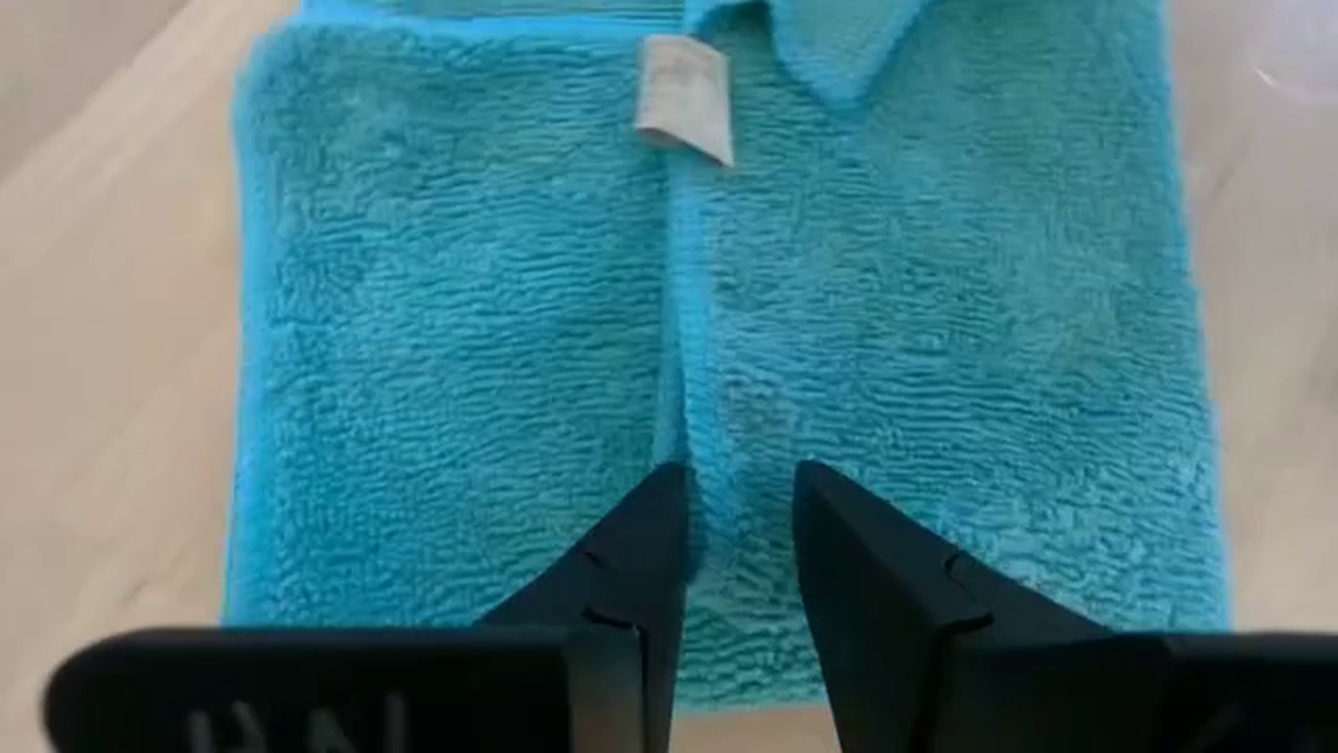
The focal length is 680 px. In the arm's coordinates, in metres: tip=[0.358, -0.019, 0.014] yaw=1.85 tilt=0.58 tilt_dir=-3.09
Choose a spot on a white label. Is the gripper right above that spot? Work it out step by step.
White label: at (684, 99)
Spot straight below the gripper: (727, 504)
Error right in the picture ~ -0.008 m
Error up in the picture ~ 0.075 m
Picture right, in the arm's axes = (cos(yaw), sin(yaw)) = (cos(1.85), sin(1.85)) = (-0.276, 0.961)
Picture up, in the arm's axes = (-sin(yaw), cos(yaw)) = (-0.961, -0.276)
Move = error right * picture right + error up * picture up = -0.008 * (-0.276, 0.961) + 0.075 * (-0.961, -0.276) = (-0.070, -0.028) m
Goal = tip + move = (0.358, -0.019) + (-0.070, -0.028) = (0.288, -0.047) m
Length of the move = sqrt((-0.070)**2 + (-0.028)**2) = 0.075 m
Lined up (within 0.02 m)? 0.075 >= 0.02, so no
